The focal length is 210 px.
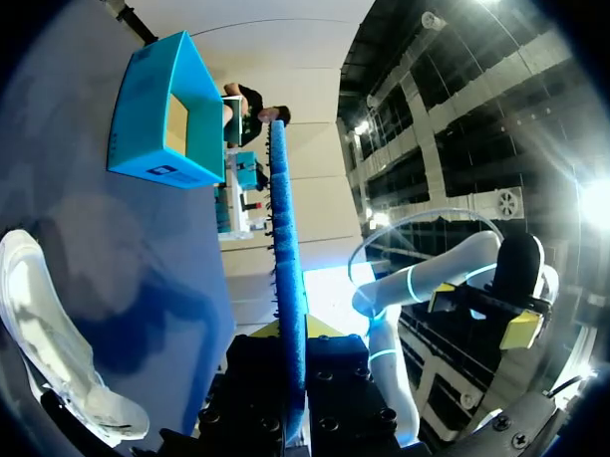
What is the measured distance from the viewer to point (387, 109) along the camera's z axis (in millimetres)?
4596

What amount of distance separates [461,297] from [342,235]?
83.78 inches

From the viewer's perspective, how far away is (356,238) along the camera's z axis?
90.25 inches

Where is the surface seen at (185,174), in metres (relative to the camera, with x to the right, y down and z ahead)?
(-0.278, -0.128, 0.427)

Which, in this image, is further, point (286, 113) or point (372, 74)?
point (372, 74)

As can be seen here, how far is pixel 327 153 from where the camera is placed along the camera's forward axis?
251.9 centimetres

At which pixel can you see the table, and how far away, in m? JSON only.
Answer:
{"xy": [162, 279], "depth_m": 0.419}

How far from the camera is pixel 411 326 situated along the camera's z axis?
196.06 inches

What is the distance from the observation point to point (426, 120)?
3601mm

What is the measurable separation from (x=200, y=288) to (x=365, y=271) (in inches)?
61.37

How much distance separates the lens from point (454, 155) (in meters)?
3.277

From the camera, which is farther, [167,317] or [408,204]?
[408,204]

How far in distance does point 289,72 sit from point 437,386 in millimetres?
7635

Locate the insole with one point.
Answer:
[285, 239]

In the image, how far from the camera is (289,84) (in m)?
2.000

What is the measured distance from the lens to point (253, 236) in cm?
220.9

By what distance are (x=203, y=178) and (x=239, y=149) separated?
137.1 cm

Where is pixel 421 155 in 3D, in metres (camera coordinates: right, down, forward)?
(2.656, -1.674, 4.099)

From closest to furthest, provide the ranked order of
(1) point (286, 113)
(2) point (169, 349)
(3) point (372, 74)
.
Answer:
(2) point (169, 349) < (1) point (286, 113) < (3) point (372, 74)
